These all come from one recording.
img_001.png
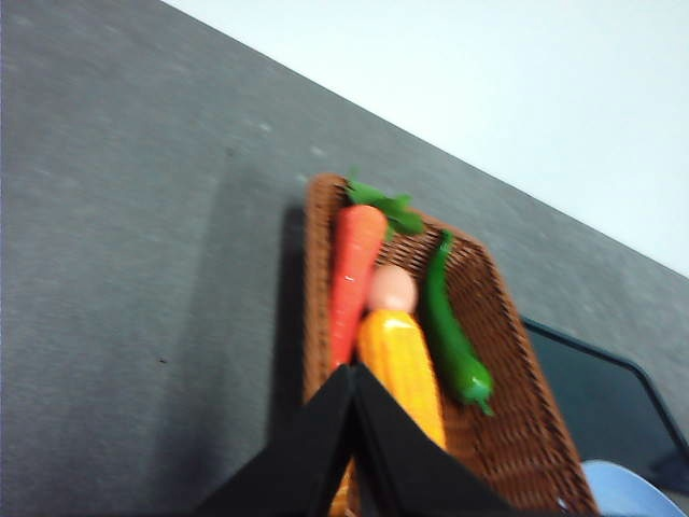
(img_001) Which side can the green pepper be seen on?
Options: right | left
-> right
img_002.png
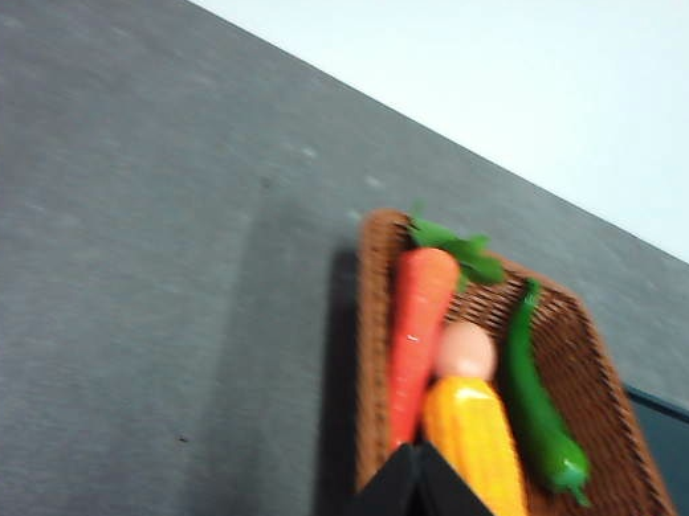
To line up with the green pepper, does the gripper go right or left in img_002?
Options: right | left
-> right
